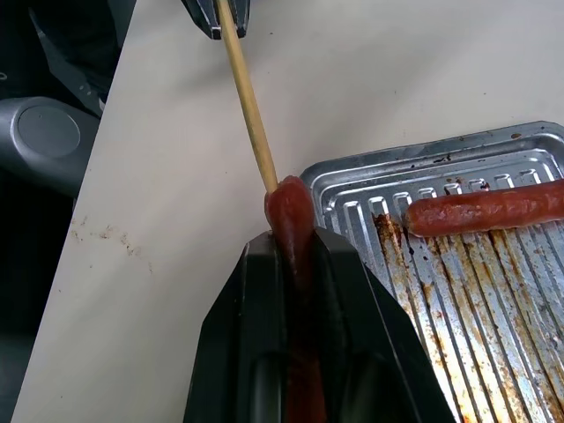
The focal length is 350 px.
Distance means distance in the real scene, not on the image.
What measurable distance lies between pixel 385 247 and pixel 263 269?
105 mm

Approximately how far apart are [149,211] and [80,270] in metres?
0.04

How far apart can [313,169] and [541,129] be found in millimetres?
116

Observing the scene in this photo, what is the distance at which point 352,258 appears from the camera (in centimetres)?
7.3

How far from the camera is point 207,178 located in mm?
183

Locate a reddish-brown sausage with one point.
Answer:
[290,207]

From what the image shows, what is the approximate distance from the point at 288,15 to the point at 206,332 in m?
0.22

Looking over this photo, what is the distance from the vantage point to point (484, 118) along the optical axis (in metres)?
0.19

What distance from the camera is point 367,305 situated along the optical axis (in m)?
0.06

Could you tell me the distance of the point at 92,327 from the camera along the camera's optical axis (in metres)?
0.16

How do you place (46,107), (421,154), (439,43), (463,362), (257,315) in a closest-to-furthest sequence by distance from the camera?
(257,315) < (463,362) < (421,154) < (439,43) < (46,107)

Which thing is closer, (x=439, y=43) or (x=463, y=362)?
(x=463, y=362)

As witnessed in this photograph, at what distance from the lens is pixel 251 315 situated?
0.06 m

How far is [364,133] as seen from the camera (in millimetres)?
188

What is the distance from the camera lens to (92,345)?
15.5 centimetres

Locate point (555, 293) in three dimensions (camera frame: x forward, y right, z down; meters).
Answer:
(0.150, 0.122, 0.036)

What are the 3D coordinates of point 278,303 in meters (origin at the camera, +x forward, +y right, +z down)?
(0.063, 0.000, 0.017)

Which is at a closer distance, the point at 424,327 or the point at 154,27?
the point at 424,327
